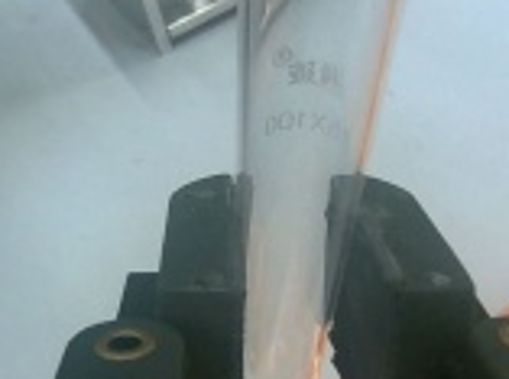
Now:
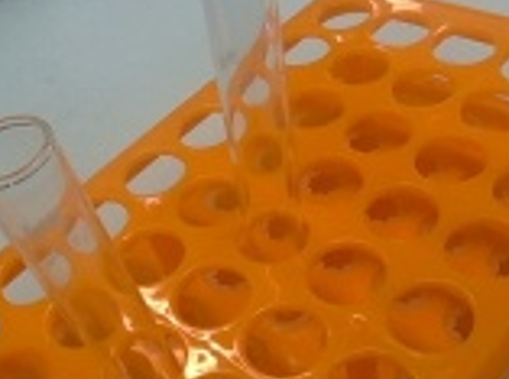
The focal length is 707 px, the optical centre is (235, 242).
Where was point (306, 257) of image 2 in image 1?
out of view
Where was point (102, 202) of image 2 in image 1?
out of view
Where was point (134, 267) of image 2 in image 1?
out of view
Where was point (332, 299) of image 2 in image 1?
out of view
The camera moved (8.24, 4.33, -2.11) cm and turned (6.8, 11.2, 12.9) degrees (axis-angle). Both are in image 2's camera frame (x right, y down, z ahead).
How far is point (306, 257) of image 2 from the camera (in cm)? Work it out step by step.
In image 1: out of view, so can't triangulate
Estimated depth: about 16.9 cm
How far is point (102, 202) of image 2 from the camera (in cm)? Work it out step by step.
In image 1: out of view, so can't triangulate
Estimated depth: about 20.0 cm
